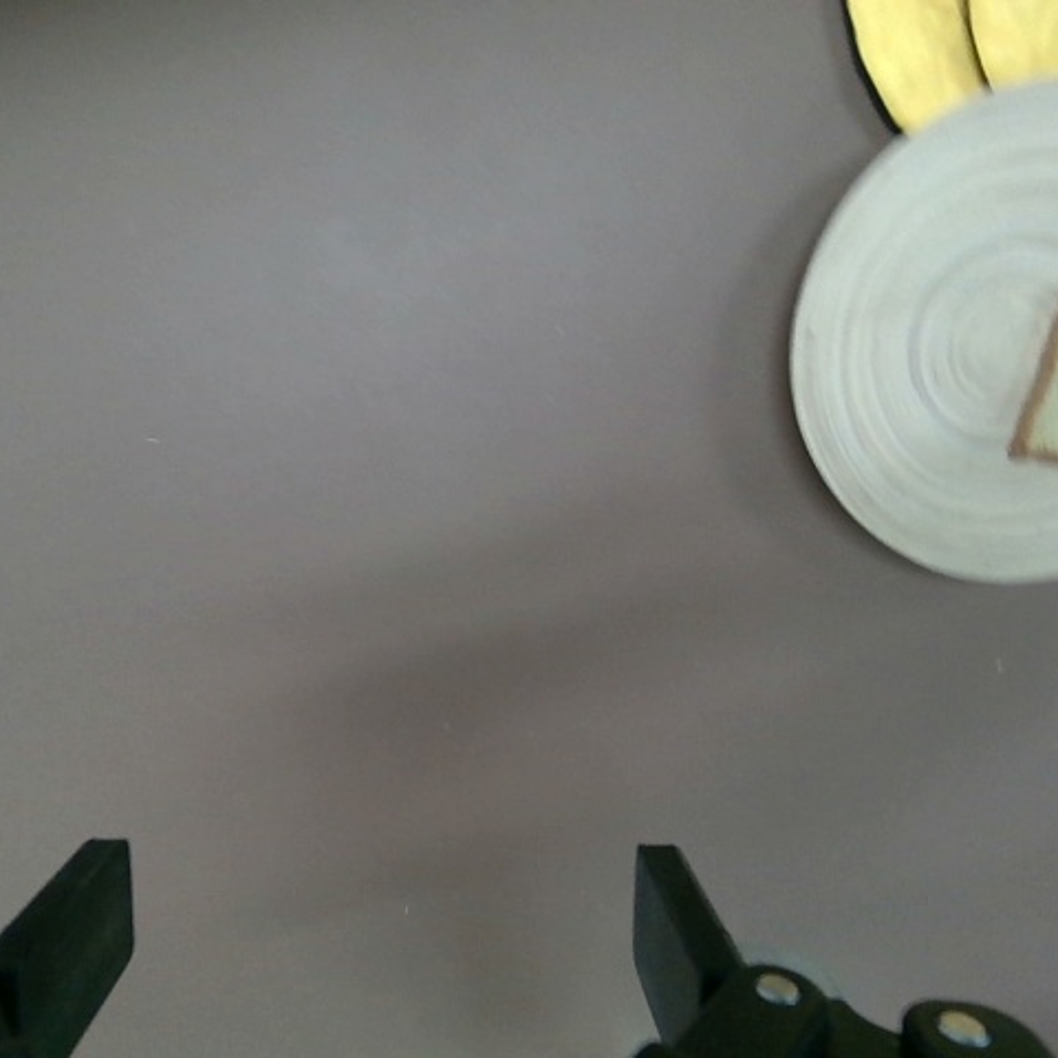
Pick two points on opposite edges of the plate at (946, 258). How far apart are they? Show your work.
Physical span ~ 28.6 cm
Edge pixels: (965, 106), (965, 578)
Span in pixels = 578 - 106 = 472 px
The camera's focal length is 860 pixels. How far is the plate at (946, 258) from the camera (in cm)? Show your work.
Depth = focal length * physical span / span in pixels = 860 * 28.6 / 472 = 52.1 cm
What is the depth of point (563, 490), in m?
0.566
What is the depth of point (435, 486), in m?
0.566
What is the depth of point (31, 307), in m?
0.550
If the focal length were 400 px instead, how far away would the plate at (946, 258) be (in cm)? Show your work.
Depth = focal length * physical span / span in pixels = 400 * 28.6 / 472 = 24.2 cm
